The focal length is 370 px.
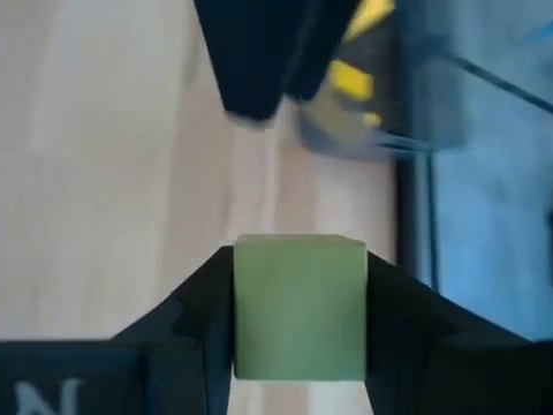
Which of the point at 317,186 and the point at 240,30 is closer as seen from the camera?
the point at 240,30

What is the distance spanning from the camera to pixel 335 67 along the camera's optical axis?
1.183 ft

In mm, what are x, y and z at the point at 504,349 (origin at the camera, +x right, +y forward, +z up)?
(27, 46, -17)

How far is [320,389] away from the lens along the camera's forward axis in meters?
0.318

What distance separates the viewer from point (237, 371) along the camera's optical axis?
86 millimetres

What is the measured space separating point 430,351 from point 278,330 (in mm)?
36

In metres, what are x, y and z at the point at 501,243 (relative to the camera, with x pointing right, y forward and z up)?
(1.206, 2.087, -0.195)

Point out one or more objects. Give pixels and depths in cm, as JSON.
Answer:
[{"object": "green block", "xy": [297, 306], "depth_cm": 8.6}]

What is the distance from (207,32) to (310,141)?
26.6cm

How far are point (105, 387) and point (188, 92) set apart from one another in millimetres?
285

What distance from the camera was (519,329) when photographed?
6.733 ft

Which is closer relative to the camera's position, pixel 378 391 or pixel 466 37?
pixel 378 391

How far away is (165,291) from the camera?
25.9 cm

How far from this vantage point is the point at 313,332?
0.085m

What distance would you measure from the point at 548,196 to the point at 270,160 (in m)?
2.719

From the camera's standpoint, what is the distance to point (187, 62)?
11.63 inches

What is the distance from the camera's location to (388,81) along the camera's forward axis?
1.391 feet

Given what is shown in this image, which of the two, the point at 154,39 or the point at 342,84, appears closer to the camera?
the point at 154,39
